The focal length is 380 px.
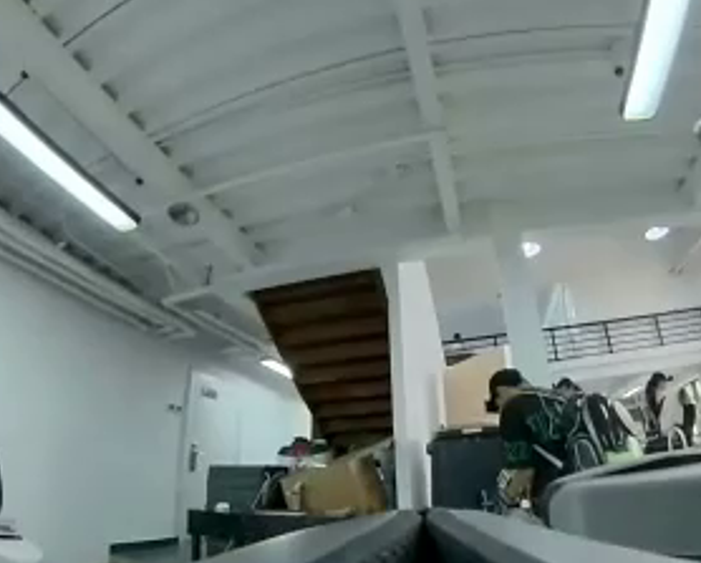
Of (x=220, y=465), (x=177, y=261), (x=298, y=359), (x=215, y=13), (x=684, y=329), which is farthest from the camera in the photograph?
(x=684, y=329)

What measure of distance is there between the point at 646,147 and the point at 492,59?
1287 millimetres

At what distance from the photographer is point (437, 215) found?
2.735m

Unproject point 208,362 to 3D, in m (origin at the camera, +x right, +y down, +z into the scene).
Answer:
(-1.724, 0.933, 4.460)

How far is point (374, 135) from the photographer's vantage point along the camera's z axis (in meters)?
2.188

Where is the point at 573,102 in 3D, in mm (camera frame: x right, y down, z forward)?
(1206, -1051, 1830)

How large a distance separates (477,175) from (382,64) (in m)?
1.021

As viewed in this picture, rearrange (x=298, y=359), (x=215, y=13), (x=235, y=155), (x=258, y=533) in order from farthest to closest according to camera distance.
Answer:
(x=298, y=359), (x=235, y=155), (x=258, y=533), (x=215, y=13)

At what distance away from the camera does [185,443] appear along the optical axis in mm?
3880

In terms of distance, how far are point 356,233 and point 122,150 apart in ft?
5.385

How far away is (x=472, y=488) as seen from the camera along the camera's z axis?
2.079 meters

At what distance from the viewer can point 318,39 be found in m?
1.681

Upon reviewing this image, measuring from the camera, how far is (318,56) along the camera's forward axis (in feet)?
5.786

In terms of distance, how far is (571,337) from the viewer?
6.194 metres

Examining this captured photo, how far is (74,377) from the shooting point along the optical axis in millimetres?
2945

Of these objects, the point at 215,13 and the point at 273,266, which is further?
the point at 273,266

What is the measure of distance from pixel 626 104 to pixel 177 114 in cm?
231.3

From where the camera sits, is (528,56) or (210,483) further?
(210,483)

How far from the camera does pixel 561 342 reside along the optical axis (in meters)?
6.235

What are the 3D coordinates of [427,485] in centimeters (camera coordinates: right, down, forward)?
(51.2, 145.1, 240.9)

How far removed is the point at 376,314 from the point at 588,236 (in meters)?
1.952

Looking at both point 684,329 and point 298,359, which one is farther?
point 684,329

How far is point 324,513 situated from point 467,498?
905 mm
